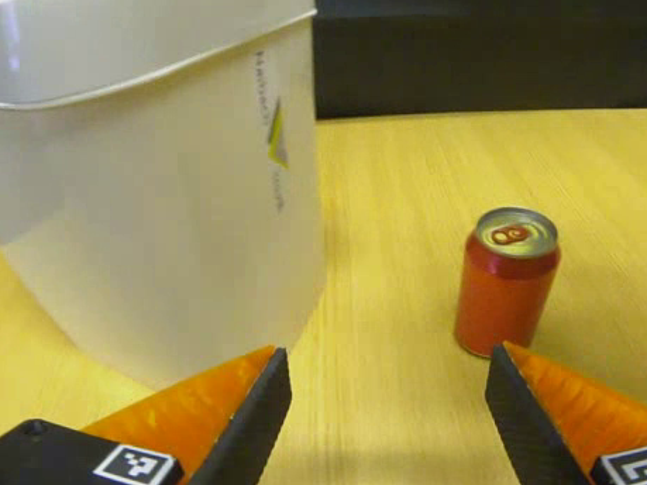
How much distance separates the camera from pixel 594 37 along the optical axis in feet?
1.625

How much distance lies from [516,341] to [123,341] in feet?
0.813

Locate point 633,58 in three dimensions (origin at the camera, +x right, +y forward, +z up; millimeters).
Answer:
(473, 516, 310)

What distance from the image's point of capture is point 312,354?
1.051 feet

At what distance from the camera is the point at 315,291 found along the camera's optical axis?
1.158 ft

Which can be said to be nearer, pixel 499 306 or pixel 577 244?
pixel 499 306

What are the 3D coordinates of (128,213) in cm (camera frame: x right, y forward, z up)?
(-7.7, 16.5, 1.0)

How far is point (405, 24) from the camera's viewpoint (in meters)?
0.493

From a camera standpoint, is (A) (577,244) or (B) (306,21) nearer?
(B) (306,21)

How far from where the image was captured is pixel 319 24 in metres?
0.490

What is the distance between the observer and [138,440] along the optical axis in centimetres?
9.5

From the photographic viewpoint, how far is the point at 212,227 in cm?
20.0

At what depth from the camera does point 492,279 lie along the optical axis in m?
0.247

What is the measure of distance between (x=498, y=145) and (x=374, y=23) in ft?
0.791

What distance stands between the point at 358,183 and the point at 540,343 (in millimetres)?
286

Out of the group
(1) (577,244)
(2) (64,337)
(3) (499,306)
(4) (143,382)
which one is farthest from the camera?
(1) (577,244)

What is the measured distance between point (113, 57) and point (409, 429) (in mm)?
271

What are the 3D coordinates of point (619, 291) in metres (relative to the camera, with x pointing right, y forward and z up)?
(0.243, 0.318, -0.056)

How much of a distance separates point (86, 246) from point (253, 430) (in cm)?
11.4

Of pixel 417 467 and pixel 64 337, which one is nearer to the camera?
pixel 417 467

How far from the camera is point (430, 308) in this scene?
344mm

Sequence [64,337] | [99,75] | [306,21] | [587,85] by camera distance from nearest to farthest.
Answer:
[99,75]
[306,21]
[64,337]
[587,85]

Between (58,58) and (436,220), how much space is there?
0.377 m
